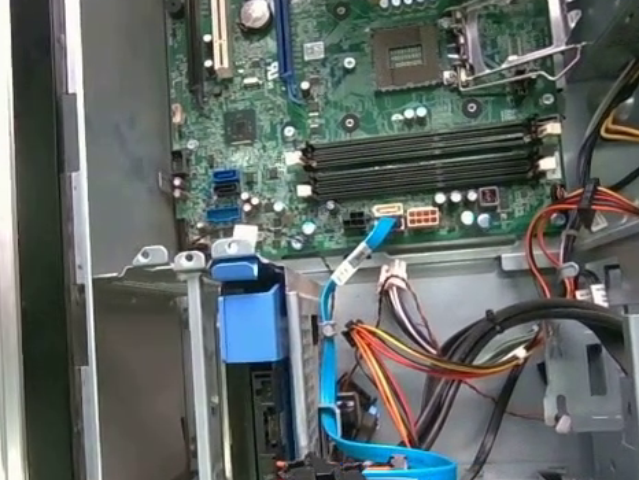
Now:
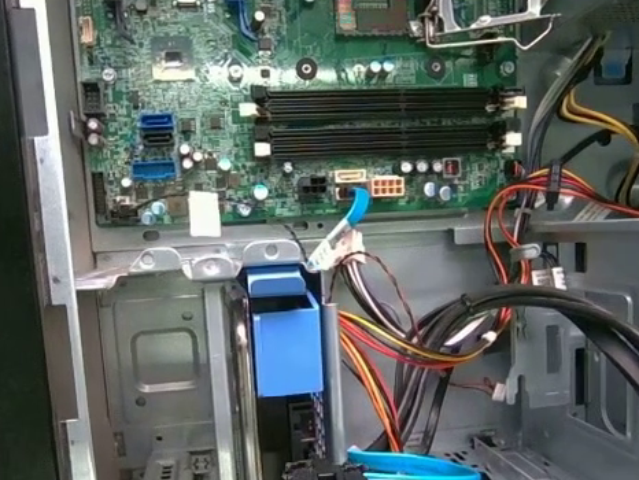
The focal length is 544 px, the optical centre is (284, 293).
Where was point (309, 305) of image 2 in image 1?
[268, 290]
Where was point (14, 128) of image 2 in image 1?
[55, 167]
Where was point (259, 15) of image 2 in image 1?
[305, 85]
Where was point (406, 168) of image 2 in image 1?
[440, 198]
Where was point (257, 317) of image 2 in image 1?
[220, 298]
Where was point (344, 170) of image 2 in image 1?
[383, 205]
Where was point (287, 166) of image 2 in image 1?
[329, 204]
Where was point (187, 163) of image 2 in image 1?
[246, 207]
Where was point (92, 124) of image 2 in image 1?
[176, 181]
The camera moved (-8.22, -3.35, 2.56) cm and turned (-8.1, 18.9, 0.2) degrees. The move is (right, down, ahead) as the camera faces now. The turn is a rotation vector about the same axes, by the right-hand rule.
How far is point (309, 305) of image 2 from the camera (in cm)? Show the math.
Same point in image 1: (268, 290)
Lens distortion: small
With the camera's turn undone = (268, 290) rotated by (8.1, -18.9, -0.2) degrees = (78, 209)
Disparity in x = 78 - 309 = -231 px
Pixels from centre = 78 - 284 = -206 px
Depth = (focal length · move right - pixels from centre · move ahead) / disparity = (544 · (-8.22) - (-206) · 2.56) / (-231) = (-4471.68 - (-527.36)) / (-231) = -3944.32 / (-231) = 17.1 cm
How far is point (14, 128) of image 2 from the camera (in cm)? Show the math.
Same point in image 1: (55, 167)
Lens distortion: small
With the camera's turn undone = (55, 167) rotated by (8.1, -18.9, -0.2) degrees = (-224, 41)
Disparity in x = -224 - 14 = -238 px
Pixels from centre = -224 - 284 = -508 px
Depth = (focal length · move right - pixels from centre · move ahead) / disparity = (544 · (-8.22) - (-508) · 2.56) / (-238) = (-4471.68 - (-1300.48)) / (-238) = -3171.2 / (-238) = 13.3 cm
